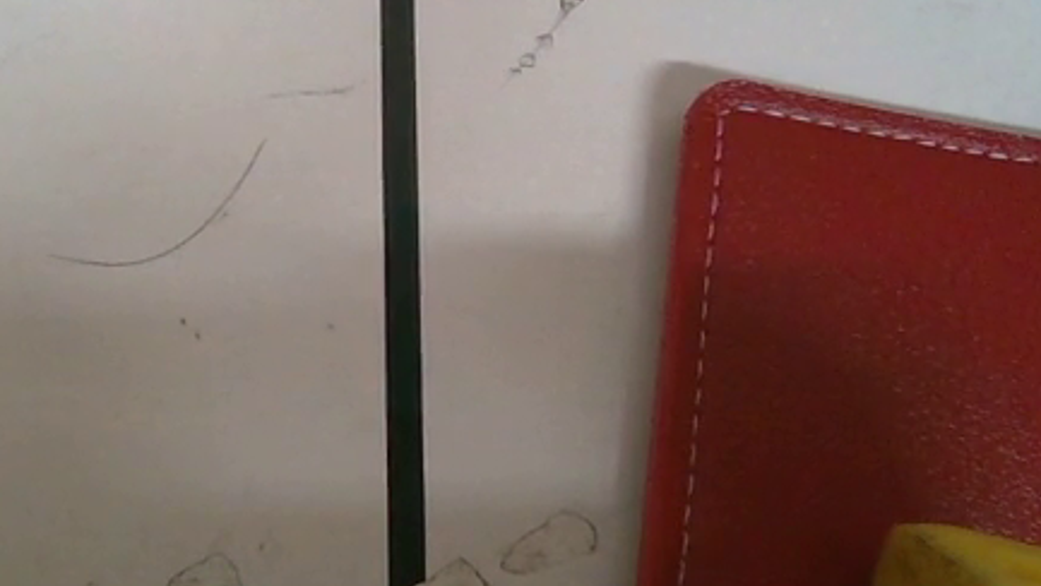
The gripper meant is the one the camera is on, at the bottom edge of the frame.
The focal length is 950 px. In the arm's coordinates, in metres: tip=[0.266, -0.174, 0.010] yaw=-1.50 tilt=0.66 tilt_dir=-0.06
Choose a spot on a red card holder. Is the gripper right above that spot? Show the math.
Red card holder: pixel (917, 308)
Spot straight below the gripper: (400, 561)
Error right in the picture ≈ 0.056 m
Error up in the picture ≈ 0.027 m
Picture right, in the arm's axes = (cos(yaw), sin(yaw)) = (cos(-1.50), sin(-1.50)) = (0.071, -0.997)
Picture up, in the arm's axes = (-sin(yaw), cos(yaw)) = (0.997, 0.071)
Move = error right * picture right + error up * picture up = 0.056 * (0.071, -0.997) + 0.027 * (0.997, 0.071) = (0.031, -0.054) m
Goal = tip + move = (0.266, -0.174) + (0.031, -0.054) = (0.297, -0.228) m
Distance to move = sqrt(0.031^2 + (-0.054)^2) = 0.062 m
Lined up (within 0.02 m)? 0.062 >= 0.02, so no
